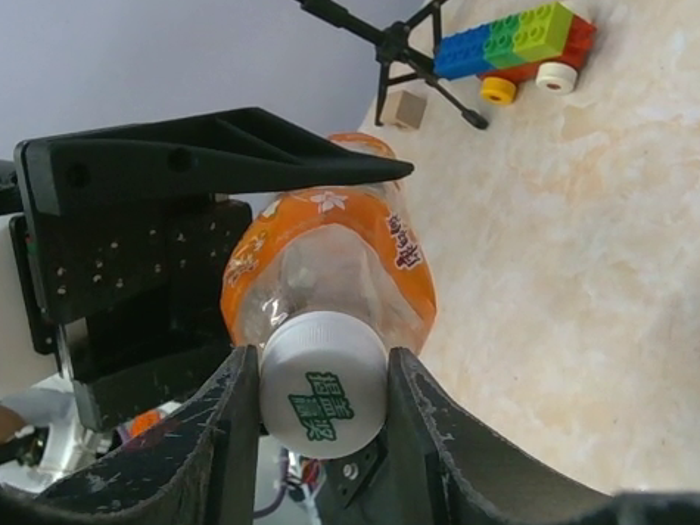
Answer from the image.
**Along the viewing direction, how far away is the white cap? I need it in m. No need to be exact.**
0.14m

